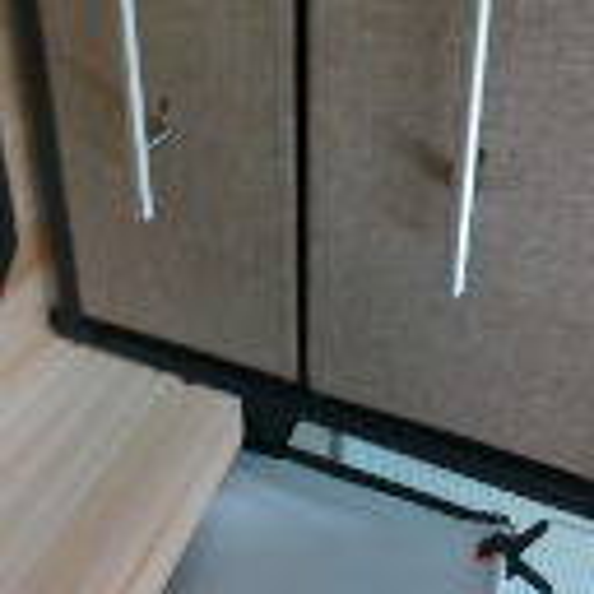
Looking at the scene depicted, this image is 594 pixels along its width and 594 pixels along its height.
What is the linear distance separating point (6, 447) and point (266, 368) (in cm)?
23.0

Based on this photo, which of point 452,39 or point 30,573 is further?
point 30,573

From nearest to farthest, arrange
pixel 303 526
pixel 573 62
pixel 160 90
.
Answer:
1. pixel 573 62
2. pixel 160 90
3. pixel 303 526

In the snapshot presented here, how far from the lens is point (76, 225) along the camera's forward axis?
462 mm

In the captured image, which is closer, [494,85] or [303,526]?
[494,85]

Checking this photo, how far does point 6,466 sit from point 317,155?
1.077 feet

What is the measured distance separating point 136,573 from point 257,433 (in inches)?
12.32

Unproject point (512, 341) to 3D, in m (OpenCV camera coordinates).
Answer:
(0.124, 0.020, 0.332)

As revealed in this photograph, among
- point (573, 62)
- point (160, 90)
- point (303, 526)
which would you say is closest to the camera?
point (573, 62)

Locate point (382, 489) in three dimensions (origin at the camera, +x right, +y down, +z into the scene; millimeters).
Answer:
(132, 226, 890)

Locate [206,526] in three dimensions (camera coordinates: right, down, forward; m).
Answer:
(-0.127, 0.242, 0.802)

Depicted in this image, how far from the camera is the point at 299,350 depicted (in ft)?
1.306

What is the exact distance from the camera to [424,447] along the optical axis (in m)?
0.375

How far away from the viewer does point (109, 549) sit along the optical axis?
0.608 meters

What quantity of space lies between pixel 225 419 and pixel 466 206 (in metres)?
0.578

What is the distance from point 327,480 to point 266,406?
1.630 feet

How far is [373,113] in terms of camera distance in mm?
325

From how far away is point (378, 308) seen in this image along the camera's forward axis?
361mm

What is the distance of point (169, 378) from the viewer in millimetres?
684

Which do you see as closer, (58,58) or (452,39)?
(452,39)

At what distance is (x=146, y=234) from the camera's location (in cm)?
43.2

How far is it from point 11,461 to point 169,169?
23.7cm

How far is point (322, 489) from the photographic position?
0.866 meters
